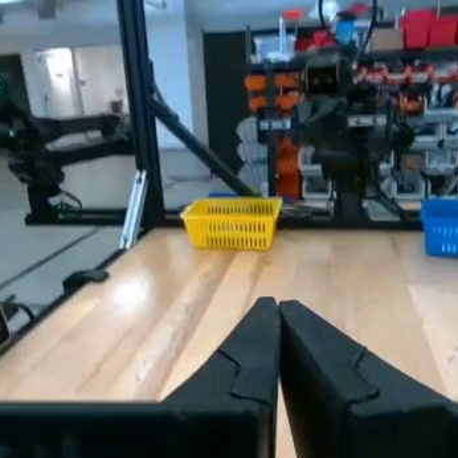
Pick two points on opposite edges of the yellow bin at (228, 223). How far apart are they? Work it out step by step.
Actual size ≈ 14.5 cm
Edge pixels: (184, 223), (275, 223)
Apparent size = 275 - 184 = 91 px
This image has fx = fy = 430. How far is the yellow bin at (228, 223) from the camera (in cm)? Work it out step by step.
Distance = focal length · actual size / apparent size = 430 · 14.5 / 91 = 68.5 cm
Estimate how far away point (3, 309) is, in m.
0.45
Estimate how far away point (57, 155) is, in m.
0.83
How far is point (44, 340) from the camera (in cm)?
46.2
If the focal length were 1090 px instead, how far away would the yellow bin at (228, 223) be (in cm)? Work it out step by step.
Distance = focal length · actual size / apparent size = 1090 · 14.5 / 91 = 173.7 cm
